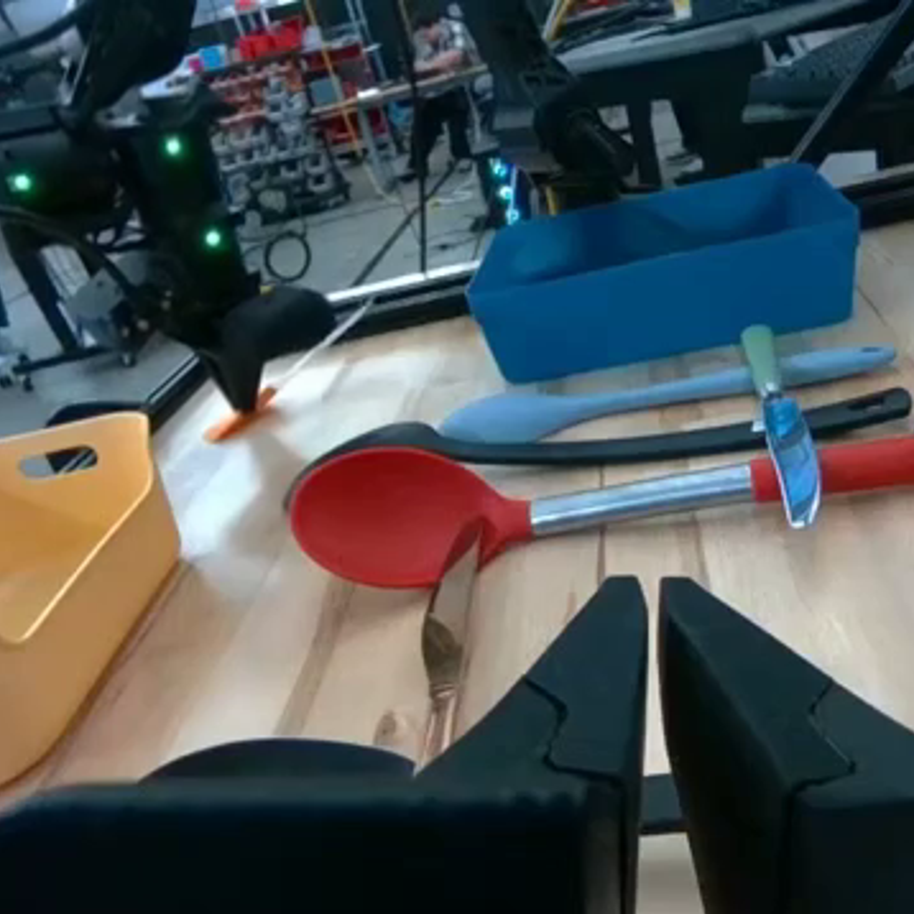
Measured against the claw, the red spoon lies left.
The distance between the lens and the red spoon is 38 cm.
